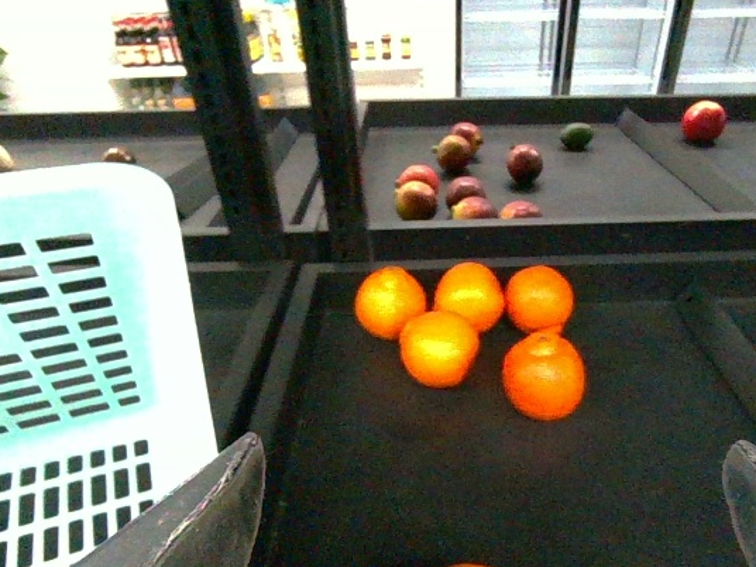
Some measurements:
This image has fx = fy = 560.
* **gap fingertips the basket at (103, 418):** 37 cm
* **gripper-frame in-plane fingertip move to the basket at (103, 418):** 24 cm left, 17 cm down
